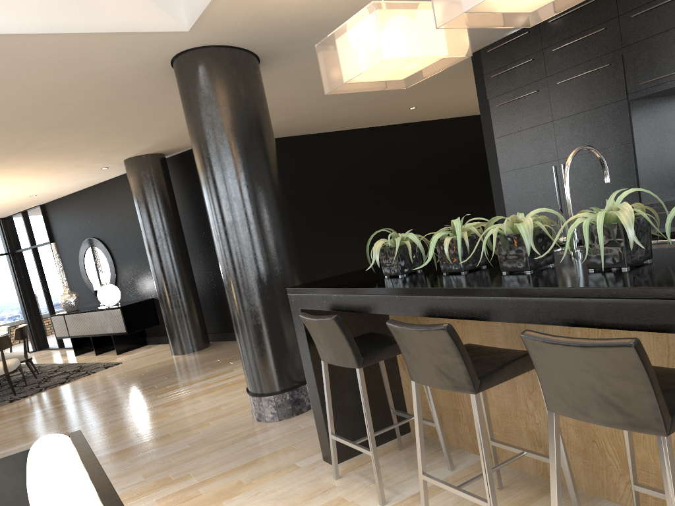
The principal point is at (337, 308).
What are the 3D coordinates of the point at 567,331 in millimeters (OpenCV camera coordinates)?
(971, 97, 2452)

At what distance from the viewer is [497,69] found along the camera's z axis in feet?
18.2

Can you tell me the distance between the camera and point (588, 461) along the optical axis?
2.53 metres

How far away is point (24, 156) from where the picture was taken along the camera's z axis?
6347 millimetres

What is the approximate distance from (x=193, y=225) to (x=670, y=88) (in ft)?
19.9

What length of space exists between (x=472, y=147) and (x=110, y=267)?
261 inches

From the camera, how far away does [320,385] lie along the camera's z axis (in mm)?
3341

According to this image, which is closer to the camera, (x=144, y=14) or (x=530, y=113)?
(x=144, y=14)

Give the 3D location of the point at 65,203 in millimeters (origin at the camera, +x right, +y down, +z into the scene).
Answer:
(-4748, -1843, 10162)

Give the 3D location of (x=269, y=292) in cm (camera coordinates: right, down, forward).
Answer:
(-50, -12, 432)

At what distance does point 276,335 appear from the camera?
4.35 meters

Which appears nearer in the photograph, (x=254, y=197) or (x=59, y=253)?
(x=254, y=197)

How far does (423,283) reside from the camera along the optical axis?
2388 millimetres

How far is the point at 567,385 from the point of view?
5.54ft

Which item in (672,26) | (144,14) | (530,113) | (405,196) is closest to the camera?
(144,14)

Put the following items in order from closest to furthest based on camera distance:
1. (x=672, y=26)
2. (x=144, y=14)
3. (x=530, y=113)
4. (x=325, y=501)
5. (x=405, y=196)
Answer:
(x=325, y=501), (x=144, y=14), (x=672, y=26), (x=530, y=113), (x=405, y=196)

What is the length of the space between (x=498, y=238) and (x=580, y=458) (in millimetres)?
1101

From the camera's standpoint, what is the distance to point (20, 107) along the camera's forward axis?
15.0 ft

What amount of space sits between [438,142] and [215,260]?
14.6 ft

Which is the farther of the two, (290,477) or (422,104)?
(422,104)

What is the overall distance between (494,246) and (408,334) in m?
0.46

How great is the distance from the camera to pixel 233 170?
4.16 meters

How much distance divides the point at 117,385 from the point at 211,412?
248cm
